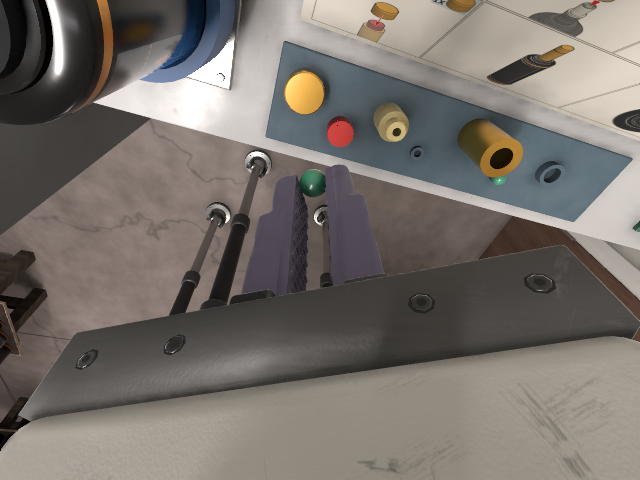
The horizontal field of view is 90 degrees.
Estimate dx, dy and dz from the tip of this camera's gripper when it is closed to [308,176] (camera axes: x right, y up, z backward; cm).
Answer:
(-0.3, 0.4, 1.1)

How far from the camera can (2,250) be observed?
1.382 m

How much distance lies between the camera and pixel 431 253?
4.738 feet

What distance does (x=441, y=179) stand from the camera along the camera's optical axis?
36.5cm

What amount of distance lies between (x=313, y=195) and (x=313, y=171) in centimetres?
1.1

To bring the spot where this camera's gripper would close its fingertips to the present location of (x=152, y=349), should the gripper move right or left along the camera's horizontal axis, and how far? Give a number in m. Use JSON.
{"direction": "left", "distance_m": 0.033}

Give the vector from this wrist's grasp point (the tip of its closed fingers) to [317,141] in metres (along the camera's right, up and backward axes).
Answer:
(-0.001, 0.080, -0.184)

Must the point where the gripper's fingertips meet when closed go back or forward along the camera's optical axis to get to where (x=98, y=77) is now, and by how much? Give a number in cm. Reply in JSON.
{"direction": "back", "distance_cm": 2.6}

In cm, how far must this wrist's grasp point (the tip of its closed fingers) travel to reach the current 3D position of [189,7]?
15.0

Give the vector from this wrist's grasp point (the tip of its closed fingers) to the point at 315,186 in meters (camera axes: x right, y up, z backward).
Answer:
(0.000, -0.001, 0.011)

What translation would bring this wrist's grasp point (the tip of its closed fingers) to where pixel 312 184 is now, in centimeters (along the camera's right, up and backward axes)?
(-0.1, 0.0, 1.1)

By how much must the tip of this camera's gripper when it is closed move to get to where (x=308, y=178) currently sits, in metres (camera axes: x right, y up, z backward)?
(-0.003, 0.003, 0.011)

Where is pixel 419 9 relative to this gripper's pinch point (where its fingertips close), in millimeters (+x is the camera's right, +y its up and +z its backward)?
(71, 136, -70)

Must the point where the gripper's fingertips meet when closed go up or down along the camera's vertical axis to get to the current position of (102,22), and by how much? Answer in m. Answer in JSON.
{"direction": "up", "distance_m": 0.054}

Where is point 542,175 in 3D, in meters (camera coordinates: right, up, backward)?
(0.248, 0.072, -0.354)

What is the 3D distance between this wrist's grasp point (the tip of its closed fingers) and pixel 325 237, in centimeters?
100.3

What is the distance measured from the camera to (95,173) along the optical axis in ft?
3.843

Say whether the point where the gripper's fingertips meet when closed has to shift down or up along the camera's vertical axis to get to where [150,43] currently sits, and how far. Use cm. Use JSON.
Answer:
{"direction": "up", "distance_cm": 7.3}
